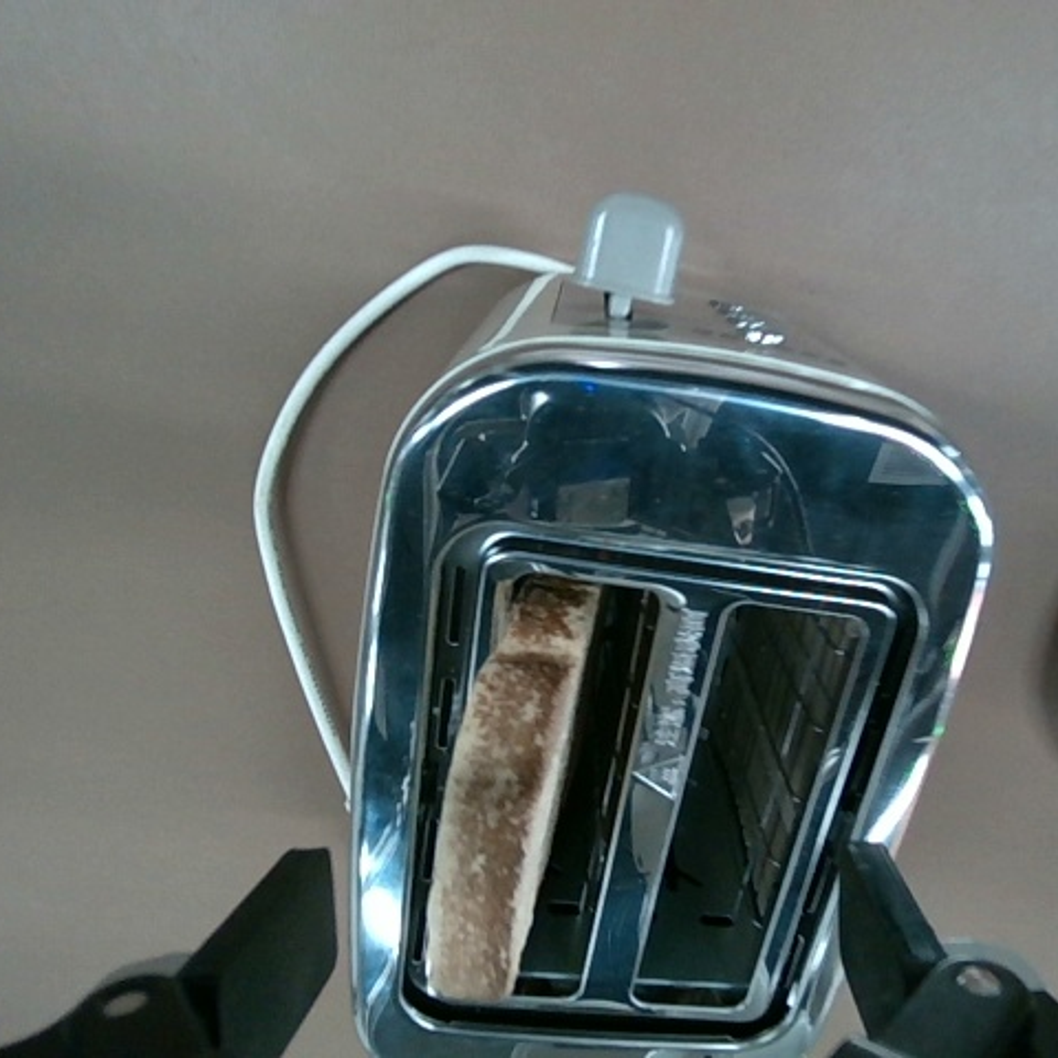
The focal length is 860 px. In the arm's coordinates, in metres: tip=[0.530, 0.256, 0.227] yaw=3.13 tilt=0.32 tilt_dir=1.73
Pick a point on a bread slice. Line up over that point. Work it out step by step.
Bread slice: pixel (519, 717)
Going straight down, the gripper lands at: (591, 691)
Error right in the picture ~ -0.015 m
Error up in the picture ~ 0.018 m, after correcting for the viewing angle (in raw pixels, the point is below the landing spot)
Picture right, in the arm's axes = (cos(yaw), sin(yaw)) = (cos(3.13), sin(3.13)) = (-1.000, 0.012)
Picture up, in the arm's axes = (-sin(yaw), cos(yaw)) = (-0.012, -1.000)
Move = error right * picture right + error up * picture up = -0.015 * (-1.000, 0.012) + 0.018 * (-0.012, -1.000) = (0.015, -0.018) m
Target = tip + move = (0.530, 0.256) + (0.015, -0.018) = (0.545, 0.238) m
Distance to move = sqrt(0.015**2 + (-0.018)**2) = 0.023 m
Lined up before the move (within 0.02 m)? 0.023 >= 0.02, so no
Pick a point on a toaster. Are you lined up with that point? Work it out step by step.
Toaster: pixel (774, 519)
Going straight down, the gripper lands at: (591, 691)
Error right in the picture ~ 0.043 m
Error up in the picture ~ 0.048 m
Picture right, in the arm's axes = (cos(yaw), sin(yaw)) = (cos(3.13), sin(3.13)) = (-1.000, 0.012)
Picture up, in the arm's axes = (-sin(yaw), cos(yaw)) = (-0.012, -1.000)
Move = error right * picture right + error up * picture up = 0.043 * (-1.000, 0.012) + 0.048 * (-0.012, -1.000) = (-0.044, -0.047) m
Target = tip + move = (0.530, 0.256) + (-0.044, -0.047) = (0.486, 0.209) m
Distance to move = sqrt((-0.044)**2 + (-0.047)**2) = 0.064 m
Lined up (within 0.02 m)? 0.064 >= 0.02, so no
